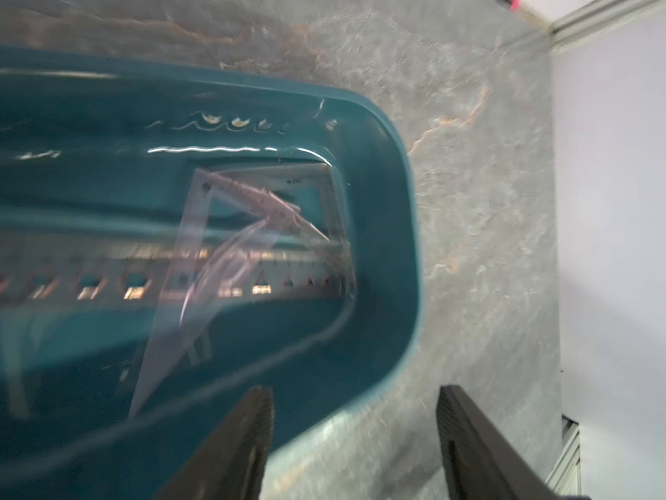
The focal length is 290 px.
[request] After a quarter turn clockwise, is the triangle near column 245, row 214 above or below the long strip near column 132, row 286?
(A) above
(B) below
[reply] B
[request] Pulling the long strip near column 132, row 286 toward the side edge of the photo it's closest to: left or right?
(A) left
(B) right
[reply] A
